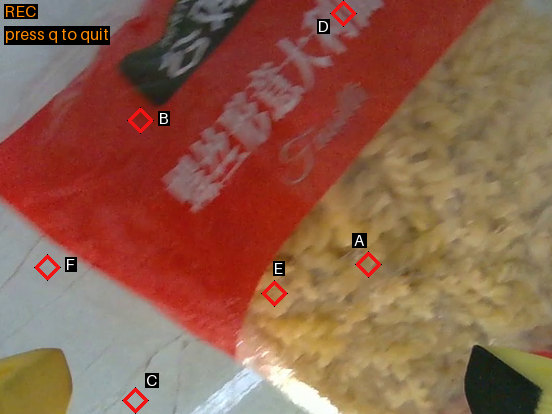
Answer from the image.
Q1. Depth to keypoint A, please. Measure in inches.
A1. Approximately 5.1 in

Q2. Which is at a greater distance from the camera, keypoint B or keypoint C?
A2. Keypoint C

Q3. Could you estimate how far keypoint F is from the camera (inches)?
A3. Approximately 6.3 in

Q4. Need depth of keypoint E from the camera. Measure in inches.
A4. Approximately 5.1 in

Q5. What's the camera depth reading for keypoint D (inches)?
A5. Approximately 4.3 in

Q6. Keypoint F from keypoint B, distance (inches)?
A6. Approximately 3.4 in

